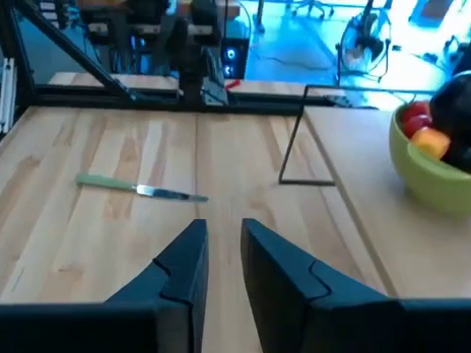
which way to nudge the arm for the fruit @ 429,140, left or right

right

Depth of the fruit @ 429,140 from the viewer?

about 27.7 centimetres

